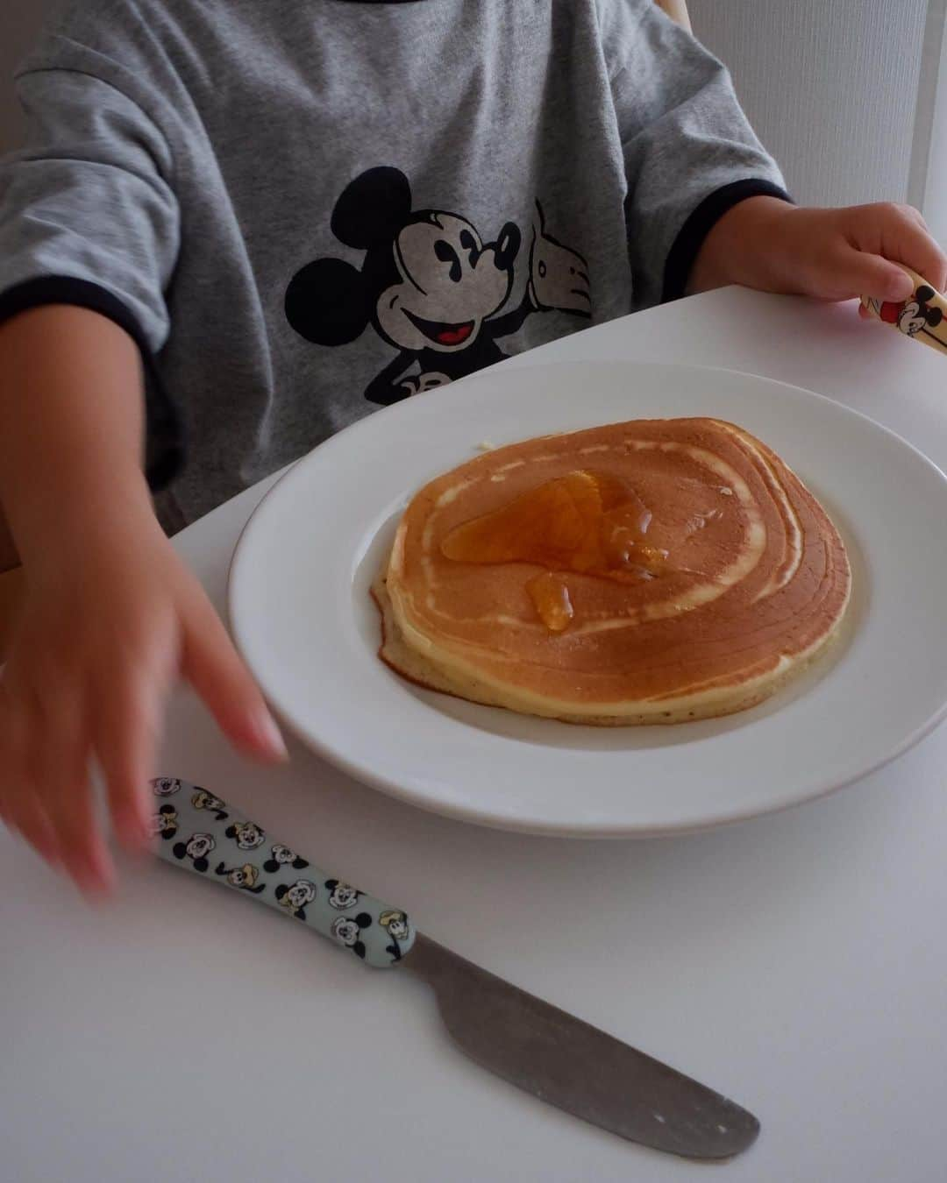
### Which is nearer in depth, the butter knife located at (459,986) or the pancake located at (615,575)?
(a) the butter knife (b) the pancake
a

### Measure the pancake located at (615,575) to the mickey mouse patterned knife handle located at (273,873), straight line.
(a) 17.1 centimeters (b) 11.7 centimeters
b

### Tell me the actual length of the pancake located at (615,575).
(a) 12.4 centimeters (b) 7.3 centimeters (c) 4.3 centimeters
a

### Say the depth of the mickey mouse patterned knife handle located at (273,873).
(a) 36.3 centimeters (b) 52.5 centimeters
a

